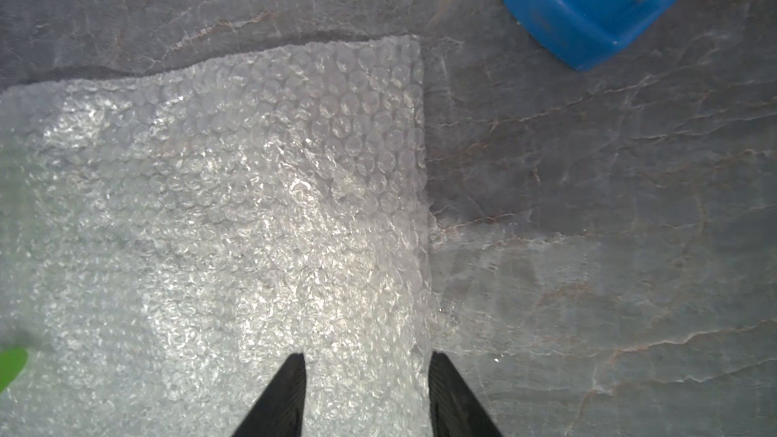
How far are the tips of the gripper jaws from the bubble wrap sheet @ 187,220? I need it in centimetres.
14.1 cm
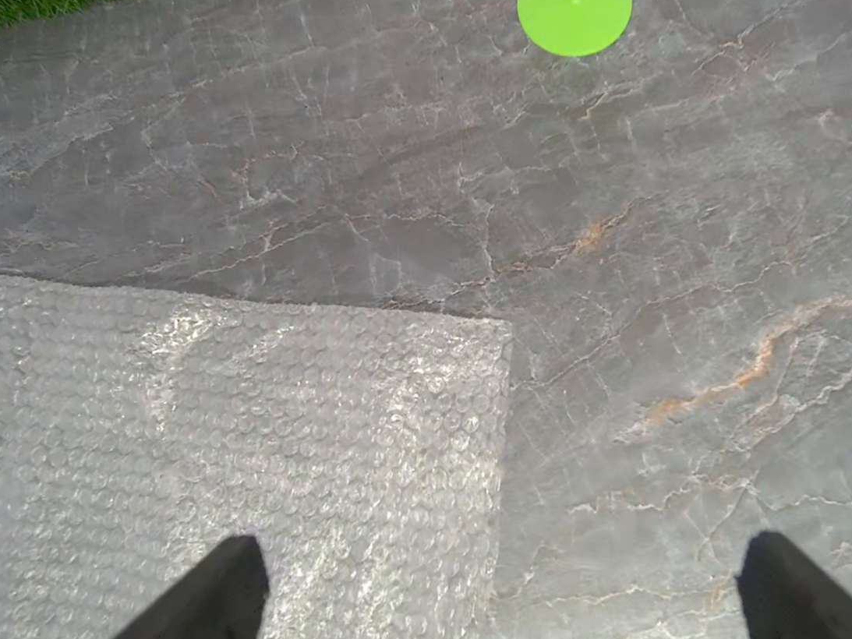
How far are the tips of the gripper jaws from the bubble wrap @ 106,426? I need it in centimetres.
30.9 cm
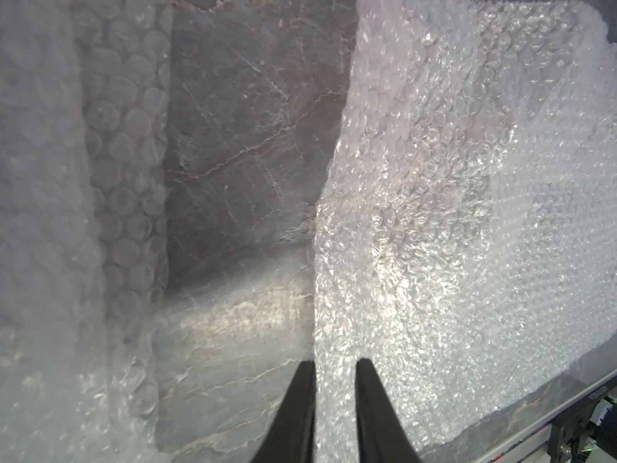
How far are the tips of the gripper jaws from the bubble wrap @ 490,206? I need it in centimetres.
16.8 cm
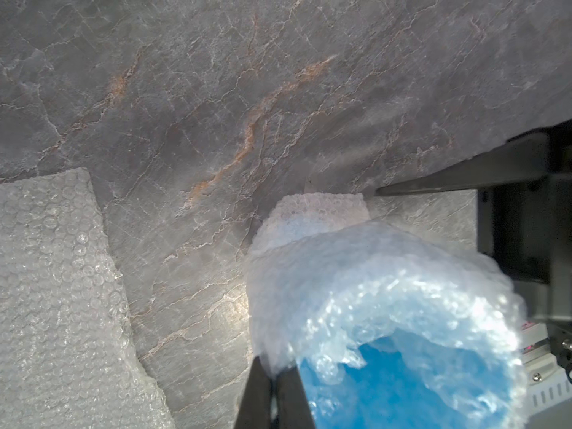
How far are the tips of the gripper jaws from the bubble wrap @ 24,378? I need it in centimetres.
29.1 cm
